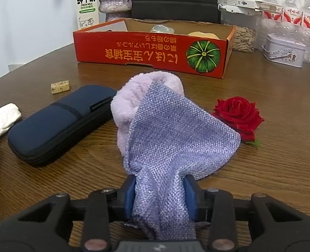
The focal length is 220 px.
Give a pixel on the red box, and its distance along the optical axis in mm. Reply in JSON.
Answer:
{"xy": [151, 52], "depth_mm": 384}

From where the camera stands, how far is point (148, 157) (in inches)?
6.06

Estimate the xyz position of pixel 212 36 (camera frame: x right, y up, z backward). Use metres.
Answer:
(0.117, 0.187, -0.413)

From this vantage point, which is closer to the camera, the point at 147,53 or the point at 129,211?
the point at 129,211

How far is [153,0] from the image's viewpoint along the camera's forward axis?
1.794ft

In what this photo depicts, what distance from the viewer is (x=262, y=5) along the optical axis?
1.373 ft

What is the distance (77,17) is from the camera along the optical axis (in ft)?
1.945

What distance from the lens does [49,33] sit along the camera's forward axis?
87.9cm

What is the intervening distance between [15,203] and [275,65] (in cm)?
55.7

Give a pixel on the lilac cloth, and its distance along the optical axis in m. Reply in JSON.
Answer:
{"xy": [177, 135], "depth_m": 0.160}

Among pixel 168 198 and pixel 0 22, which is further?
pixel 0 22

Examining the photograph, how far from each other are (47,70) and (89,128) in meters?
0.300

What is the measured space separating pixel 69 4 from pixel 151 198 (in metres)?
0.930

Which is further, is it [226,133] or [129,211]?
[226,133]

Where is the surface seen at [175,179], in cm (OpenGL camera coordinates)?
(1.3, -3.3, -13.1)

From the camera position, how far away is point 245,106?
209mm

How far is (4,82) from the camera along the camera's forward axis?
406 millimetres

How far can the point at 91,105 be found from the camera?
0.229 metres

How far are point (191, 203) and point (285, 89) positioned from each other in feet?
1.109
